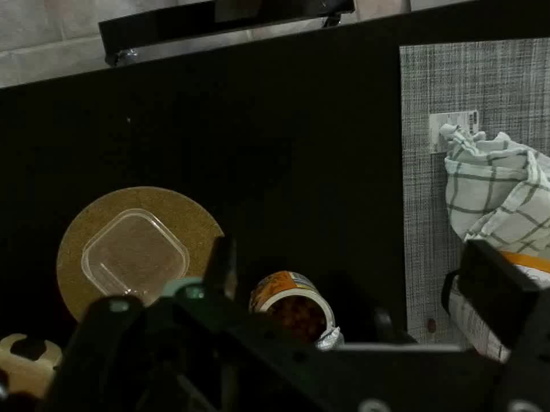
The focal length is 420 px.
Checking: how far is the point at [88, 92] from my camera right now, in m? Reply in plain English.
The camera sees the point at [88, 92] at a depth of 0.416 m.
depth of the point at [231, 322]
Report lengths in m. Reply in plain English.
The point at [231, 322] appears at a camera distance of 0.095 m.
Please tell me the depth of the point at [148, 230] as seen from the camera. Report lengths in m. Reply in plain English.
In this image, the depth of the point at [148, 230] is roughly 0.439 m.
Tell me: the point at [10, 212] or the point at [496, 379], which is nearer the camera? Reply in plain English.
Comparing how far the point at [10, 212] and the point at [496, 379] are from the camera, the nearer is the point at [496, 379].
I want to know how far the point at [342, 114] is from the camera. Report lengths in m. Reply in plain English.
From where the picture was taken, the point at [342, 114] is about 0.459 m away.
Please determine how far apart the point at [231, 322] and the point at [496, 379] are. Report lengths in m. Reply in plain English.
A string stretched from the point at [231, 322] to the point at [496, 379] would measure 0.054 m.
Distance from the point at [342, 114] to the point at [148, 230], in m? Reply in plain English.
The distance from the point at [148, 230] to the point at [342, 114] is 0.243 m.
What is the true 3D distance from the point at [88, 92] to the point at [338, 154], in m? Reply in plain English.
From the point at [88, 92] to the point at [338, 154] it is 0.267 m.
